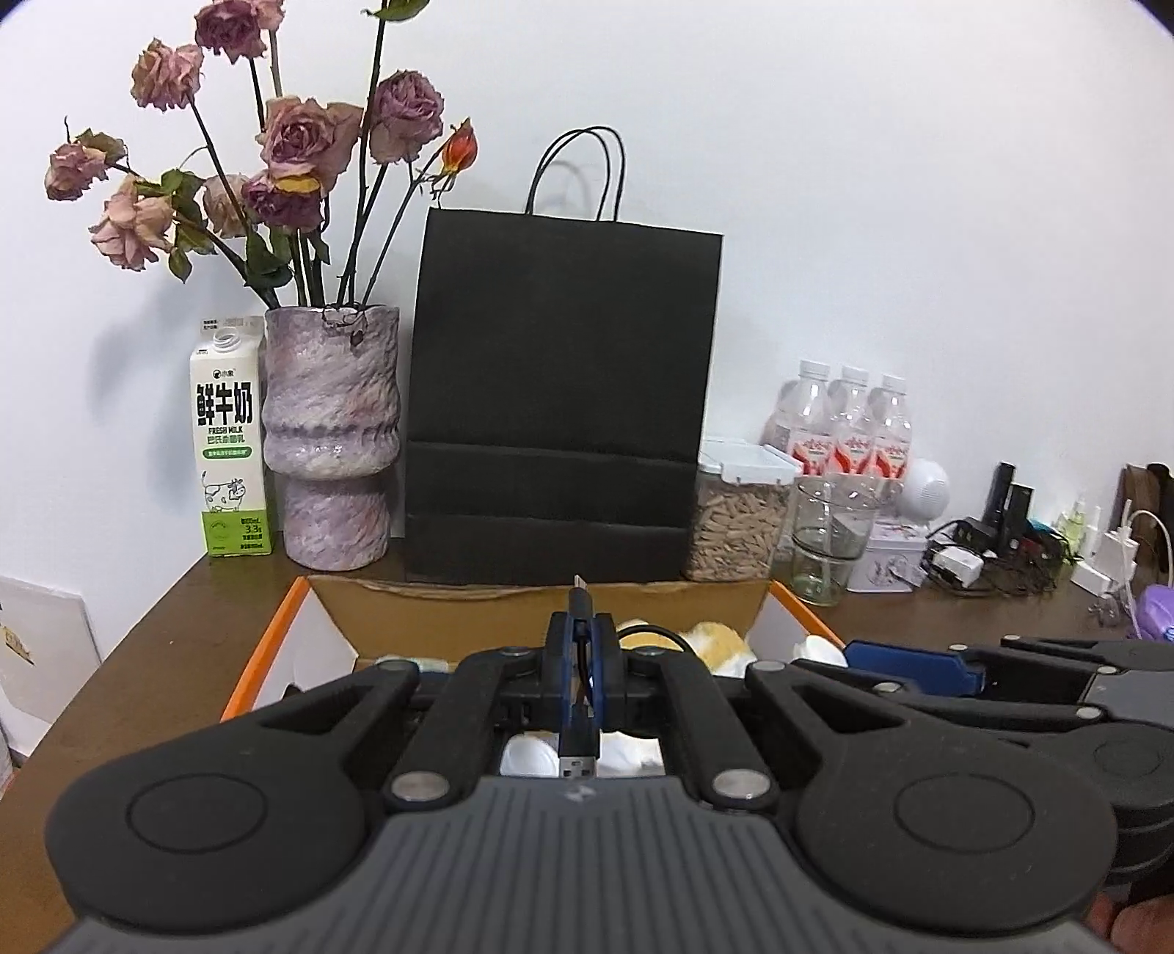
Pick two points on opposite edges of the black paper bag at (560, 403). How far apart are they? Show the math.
Real size: about 24.9 cm
Edge pixels: (409, 391), (702, 415)
Size in the image = sqrt((702 - 409)^2 + (415 - 391)^2) = 294 px
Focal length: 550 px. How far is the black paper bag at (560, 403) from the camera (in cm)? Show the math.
Depth = focal length * real size / size in the image = 550 * 24.9 / 294 = 46.6 cm
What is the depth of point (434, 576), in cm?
48.3
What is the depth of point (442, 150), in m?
0.292
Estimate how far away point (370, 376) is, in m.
0.435
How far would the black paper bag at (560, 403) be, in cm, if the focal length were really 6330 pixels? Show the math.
Depth = focal length * real size / size in the image = 6330 * 24.9 / 294 = 536.1 cm
